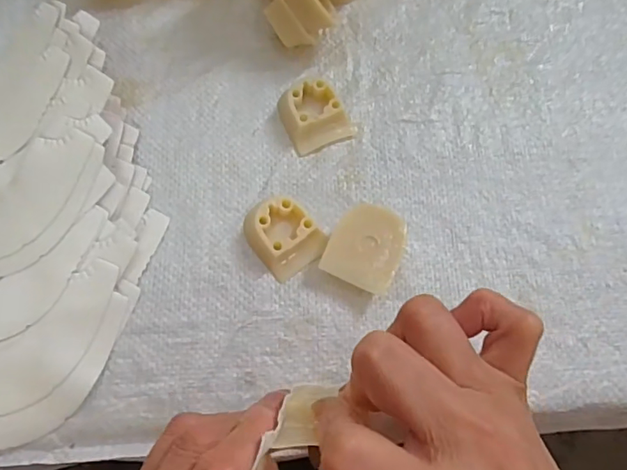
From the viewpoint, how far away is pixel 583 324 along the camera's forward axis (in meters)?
0.294

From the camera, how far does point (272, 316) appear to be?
278 mm

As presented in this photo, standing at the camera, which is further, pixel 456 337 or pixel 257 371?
pixel 257 371

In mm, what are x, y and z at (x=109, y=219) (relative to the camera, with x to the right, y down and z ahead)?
(-113, -8, 275)

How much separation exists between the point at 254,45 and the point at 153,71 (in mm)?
68

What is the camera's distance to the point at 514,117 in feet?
1.090

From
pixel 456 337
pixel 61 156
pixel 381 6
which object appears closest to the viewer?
pixel 456 337

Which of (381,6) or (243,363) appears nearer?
(243,363)

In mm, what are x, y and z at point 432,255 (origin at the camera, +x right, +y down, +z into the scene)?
(69, 12, 300)

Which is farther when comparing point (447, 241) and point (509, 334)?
point (447, 241)

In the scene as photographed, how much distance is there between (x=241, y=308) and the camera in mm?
278

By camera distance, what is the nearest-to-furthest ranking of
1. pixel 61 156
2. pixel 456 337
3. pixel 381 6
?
pixel 456 337 < pixel 61 156 < pixel 381 6

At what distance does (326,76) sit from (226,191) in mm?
102

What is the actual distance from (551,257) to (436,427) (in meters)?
0.185

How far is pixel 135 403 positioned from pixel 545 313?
229 millimetres

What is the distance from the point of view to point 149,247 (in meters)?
0.283

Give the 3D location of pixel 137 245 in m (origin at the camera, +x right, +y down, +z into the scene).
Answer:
(-0.098, 0.006, 0.278)

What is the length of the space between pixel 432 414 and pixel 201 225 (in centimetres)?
17.9

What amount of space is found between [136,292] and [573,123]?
0.288 m

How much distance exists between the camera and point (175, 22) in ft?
1.086

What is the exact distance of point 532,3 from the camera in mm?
363

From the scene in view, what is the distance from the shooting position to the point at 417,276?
0.294m

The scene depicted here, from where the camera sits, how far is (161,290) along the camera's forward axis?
0.906ft
